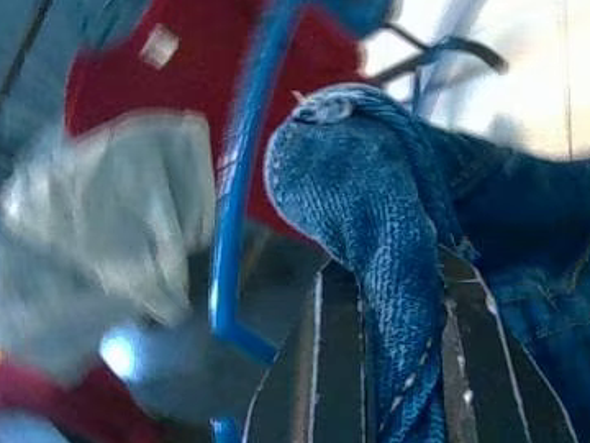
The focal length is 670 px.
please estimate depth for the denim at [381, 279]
Looks like 8.5 cm.
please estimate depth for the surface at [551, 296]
Looks like 11.5 cm.
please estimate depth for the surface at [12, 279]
Looks like 85.6 cm.
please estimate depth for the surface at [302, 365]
Looks like 7.8 cm.
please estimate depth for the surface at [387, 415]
Looks like 7.5 cm.
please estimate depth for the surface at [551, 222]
Looks like 13.8 cm.
